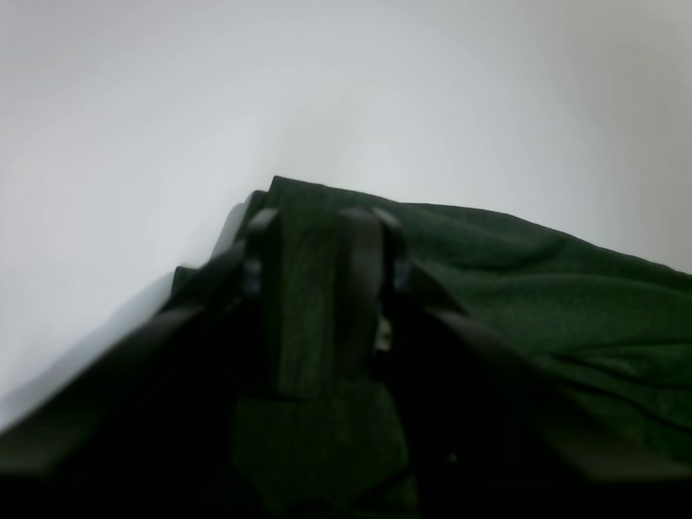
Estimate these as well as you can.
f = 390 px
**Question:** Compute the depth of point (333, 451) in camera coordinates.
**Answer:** approx. 151 mm

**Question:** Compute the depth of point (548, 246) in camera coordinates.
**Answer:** approx. 216 mm

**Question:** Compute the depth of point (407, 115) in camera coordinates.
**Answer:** approx. 208 mm

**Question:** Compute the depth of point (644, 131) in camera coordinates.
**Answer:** approx. 292 mm

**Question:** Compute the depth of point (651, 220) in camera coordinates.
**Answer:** approx. 280 mm

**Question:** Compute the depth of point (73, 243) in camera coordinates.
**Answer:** approx. 137 mm

